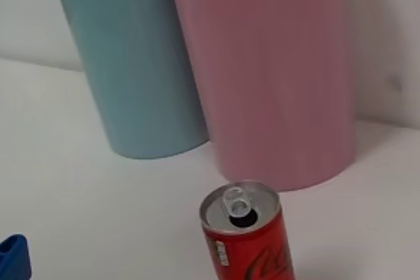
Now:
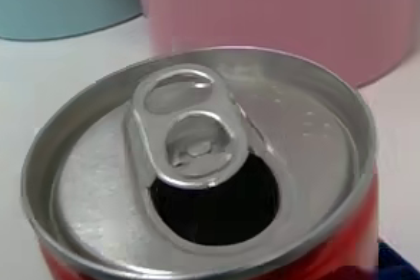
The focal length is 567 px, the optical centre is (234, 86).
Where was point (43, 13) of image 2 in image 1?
[153, 143]
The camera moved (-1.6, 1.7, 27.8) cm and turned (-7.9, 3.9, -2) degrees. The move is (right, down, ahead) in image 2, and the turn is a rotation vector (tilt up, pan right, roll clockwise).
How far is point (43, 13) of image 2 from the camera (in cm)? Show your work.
In image 1: (153, 143)
Lens distortion: small
Without the rotation = (153, 143) rotated by (7.9, -3.9, 2) degrees = (113, 61)
Disparity in x = 113 - 43 = 70 px
Pixels from centre = 113 - 234 = -121 px
Depth = (focal length * move right - pixels from centre * move ahead) / disparity = (567 * (-1.6) - (-121) * 27.8) / 70 = (-907.2 - (-3363.8)) / 70 = 2456.6 / 70 = 35.1 cm
